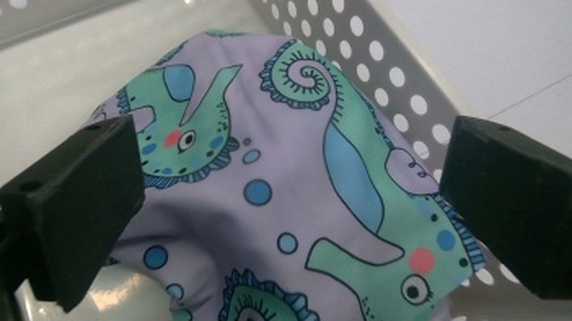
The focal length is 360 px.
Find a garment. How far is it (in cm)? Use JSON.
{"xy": [307, 246], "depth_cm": 10.3}
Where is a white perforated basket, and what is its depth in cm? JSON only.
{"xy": [39, 36], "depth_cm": 22.3}
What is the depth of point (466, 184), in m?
0.09
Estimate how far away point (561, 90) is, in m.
0.24
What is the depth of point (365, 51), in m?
0.16
